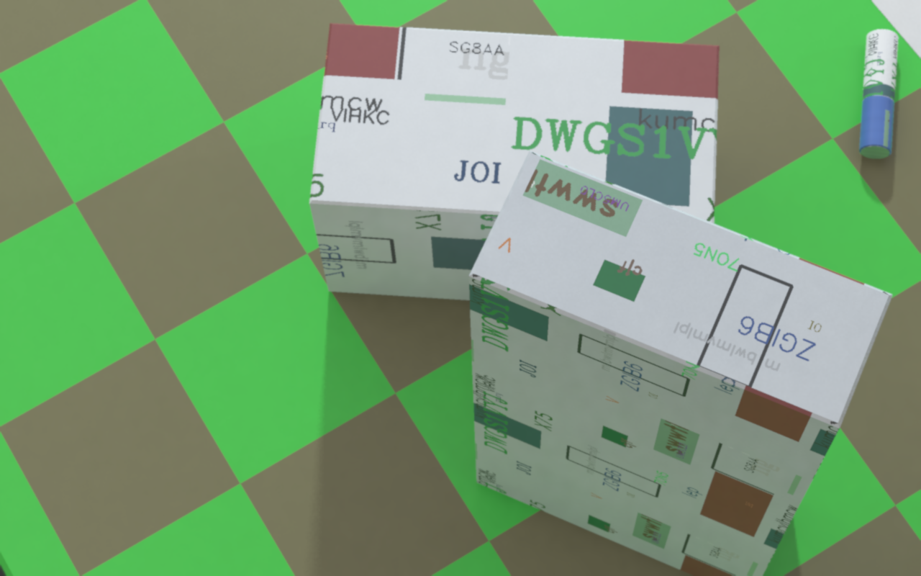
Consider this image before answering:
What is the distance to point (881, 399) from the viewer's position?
0.63 m

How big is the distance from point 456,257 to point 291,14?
12.7cm

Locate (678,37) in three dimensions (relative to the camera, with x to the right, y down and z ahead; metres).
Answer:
(0.075, -0.086, 0.682)

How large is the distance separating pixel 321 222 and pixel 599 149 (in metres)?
0.09

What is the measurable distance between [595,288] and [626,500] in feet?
0.42

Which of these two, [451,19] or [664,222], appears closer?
[664,222]

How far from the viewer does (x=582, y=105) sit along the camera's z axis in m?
0.59

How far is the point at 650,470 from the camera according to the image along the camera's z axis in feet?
1.76

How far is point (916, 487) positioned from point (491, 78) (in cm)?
18.5

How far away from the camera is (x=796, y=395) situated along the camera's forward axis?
0.45 meters

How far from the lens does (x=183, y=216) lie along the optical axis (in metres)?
0.66

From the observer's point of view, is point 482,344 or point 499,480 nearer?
point 482,344

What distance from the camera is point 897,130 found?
668mm

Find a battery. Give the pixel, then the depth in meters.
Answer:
(878, 94), 0.661 meters

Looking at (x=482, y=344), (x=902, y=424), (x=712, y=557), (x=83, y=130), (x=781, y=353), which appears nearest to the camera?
(x=781, y=353)

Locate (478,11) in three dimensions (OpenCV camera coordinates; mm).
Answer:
(6, -96, 688)

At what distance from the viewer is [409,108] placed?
59.4 cm

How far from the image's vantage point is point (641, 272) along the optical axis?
1.518 ft
